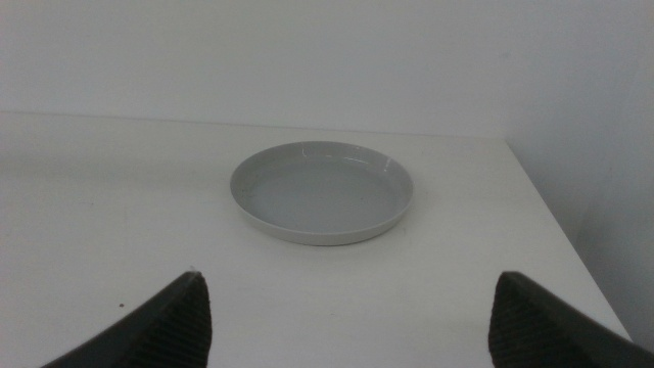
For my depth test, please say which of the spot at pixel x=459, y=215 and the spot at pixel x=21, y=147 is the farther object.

the spot at pixel x=21, y=147

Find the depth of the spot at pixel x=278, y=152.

53 cm

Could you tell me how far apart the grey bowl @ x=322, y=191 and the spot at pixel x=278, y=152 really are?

8 cm

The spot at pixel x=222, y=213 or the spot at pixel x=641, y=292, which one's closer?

the spot at pixel x=222, y=213

